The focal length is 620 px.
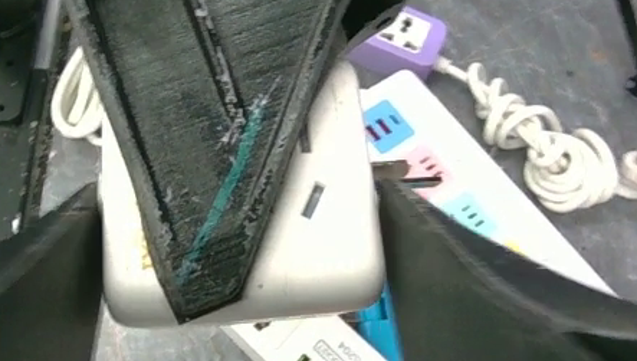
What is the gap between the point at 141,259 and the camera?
0.395 ft

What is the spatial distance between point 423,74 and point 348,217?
1.217 feet

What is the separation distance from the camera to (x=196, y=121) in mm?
121

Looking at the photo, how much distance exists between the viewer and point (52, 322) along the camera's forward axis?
9.9 cm

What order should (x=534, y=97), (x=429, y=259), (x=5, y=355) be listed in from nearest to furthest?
(x=5, y=355) < (x=429, y=259) < (x=534, y=97)

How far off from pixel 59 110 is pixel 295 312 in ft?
1.14

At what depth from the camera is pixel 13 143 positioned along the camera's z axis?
0.42m

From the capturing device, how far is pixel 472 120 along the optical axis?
49.2cm

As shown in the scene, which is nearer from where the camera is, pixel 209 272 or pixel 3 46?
pixel 209 272

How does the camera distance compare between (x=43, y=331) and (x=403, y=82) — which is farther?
(x=403, y=82)

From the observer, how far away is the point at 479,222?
0.42 metres

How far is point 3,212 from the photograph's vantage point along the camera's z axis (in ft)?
1.32

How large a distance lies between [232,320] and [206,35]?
57 mm

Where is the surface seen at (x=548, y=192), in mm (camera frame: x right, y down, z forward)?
(158, 7, 453)

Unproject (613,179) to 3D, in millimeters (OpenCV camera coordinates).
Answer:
(195, -2, 437)

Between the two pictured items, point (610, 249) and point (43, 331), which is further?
point (610, 249)

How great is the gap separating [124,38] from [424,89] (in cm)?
36.0

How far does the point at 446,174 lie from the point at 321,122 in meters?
0.31

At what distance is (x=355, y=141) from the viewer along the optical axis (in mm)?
133

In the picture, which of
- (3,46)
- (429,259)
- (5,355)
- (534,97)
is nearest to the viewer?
(5,355)

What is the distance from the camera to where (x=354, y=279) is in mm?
126

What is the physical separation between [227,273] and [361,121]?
0.04 meters

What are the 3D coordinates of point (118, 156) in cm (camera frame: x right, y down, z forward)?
(-4.1, -0.5, 12.5)
